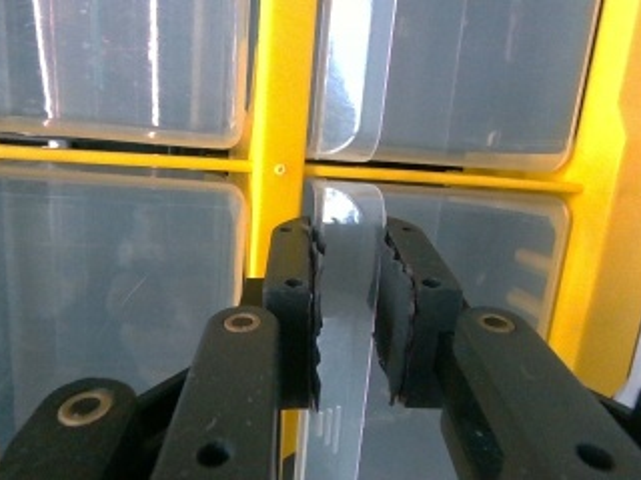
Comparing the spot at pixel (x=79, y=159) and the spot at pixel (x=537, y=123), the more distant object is the spot at pixel (x=537, y=123).
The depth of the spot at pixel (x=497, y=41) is 0.114 metres.
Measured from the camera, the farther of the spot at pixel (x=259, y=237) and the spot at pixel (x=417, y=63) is the spot at pixel (x=417, y=63).
